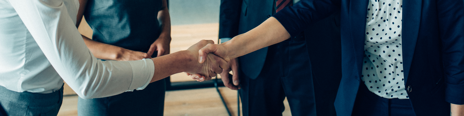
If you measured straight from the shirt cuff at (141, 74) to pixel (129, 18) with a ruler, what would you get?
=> 386 mm
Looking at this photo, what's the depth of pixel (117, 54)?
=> 1344 mm
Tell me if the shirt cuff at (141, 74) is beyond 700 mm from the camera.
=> Yes
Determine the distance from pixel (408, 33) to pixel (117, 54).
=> 1101 mm
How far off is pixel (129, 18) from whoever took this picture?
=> 1372 mm
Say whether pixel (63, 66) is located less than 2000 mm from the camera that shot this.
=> Yes
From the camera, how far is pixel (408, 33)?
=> 1057 mm
